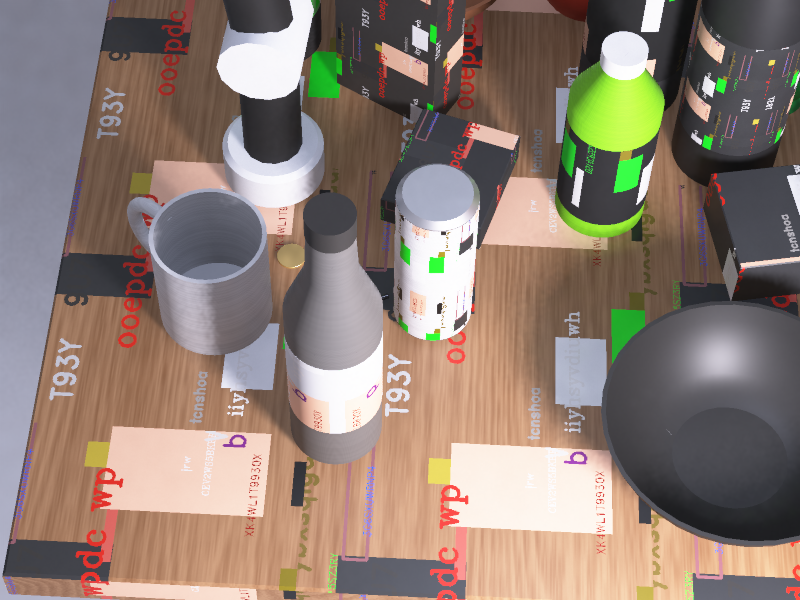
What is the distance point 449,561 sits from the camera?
1.160m

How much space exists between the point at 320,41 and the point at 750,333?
1.338ft

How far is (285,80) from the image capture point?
120.2 cm

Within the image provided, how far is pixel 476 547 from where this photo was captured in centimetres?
116.5

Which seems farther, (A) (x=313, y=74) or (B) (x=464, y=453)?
(A) (x=313, y=74)

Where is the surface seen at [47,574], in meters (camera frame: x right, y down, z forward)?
(-0.220, 0.171, 1.151)

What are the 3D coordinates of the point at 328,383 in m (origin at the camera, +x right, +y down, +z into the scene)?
(-0.043, 0.050, 1.115)

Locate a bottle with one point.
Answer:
(333,339)

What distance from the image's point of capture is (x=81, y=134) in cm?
251.8

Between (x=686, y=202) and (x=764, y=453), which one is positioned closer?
(x=764, y=453)

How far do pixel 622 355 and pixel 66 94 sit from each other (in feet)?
5.034

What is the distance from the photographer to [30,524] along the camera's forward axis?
46.07 inches

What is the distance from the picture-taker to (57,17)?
263.7 centimetres

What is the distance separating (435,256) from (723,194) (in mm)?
233

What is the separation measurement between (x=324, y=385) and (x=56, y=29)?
1.631 m

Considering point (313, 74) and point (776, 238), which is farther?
point (313, 74)

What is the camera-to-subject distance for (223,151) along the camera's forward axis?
4.270ft

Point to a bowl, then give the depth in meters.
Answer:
[712, 421], 1.215 meters

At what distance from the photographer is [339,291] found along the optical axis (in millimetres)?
1059
